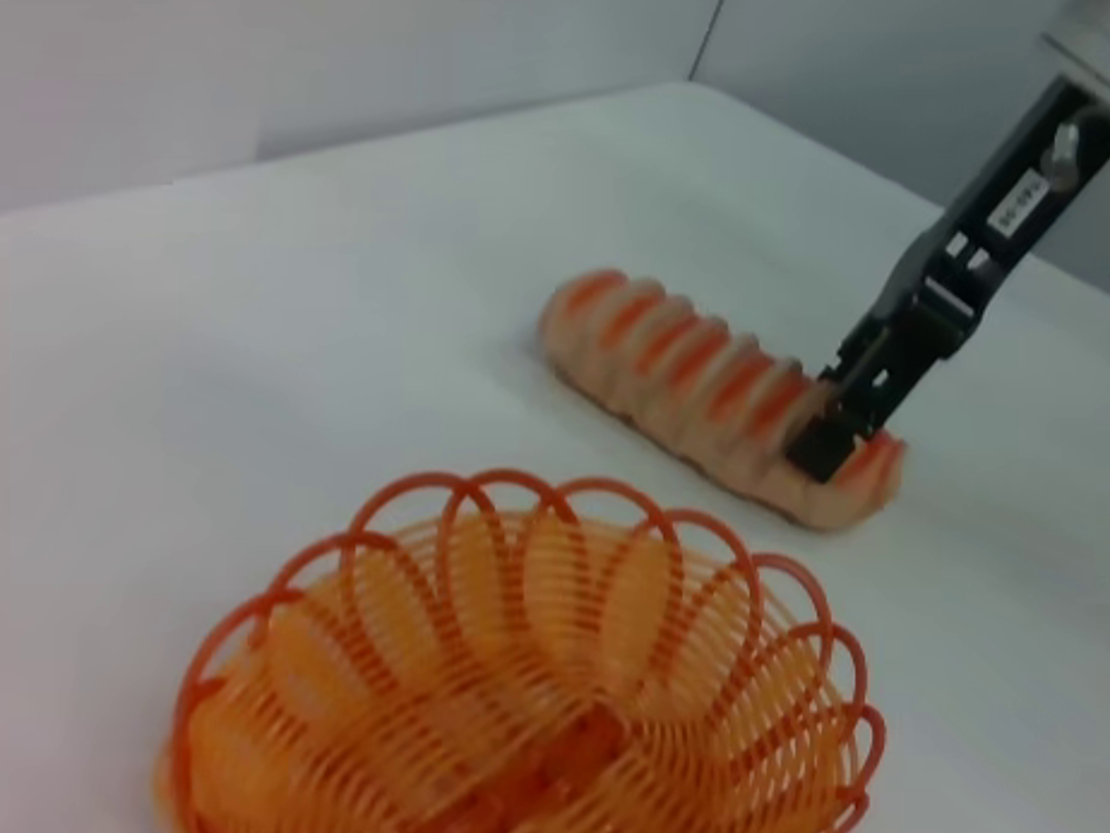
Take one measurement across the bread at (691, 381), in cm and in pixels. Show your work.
Physical size ≈ 13.8 cm
Edges: (555, 296), (885, 502)
Apparent size = sqrt((885 - 555)^2 + (502 - 296)^2) = 389 px
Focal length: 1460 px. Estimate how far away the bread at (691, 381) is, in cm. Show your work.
Distance from the camera = focal length * physical size / apparent size = 1460 * 13.8 / 389 = 51.8 cm
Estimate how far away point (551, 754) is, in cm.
35.1
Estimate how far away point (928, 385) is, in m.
0.642
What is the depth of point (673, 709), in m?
0.382
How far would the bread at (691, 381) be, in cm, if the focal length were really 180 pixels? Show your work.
Distance from the camera = focal length * physical size / apparent size = 180 * 13.8 / 389 = 6.4 cm
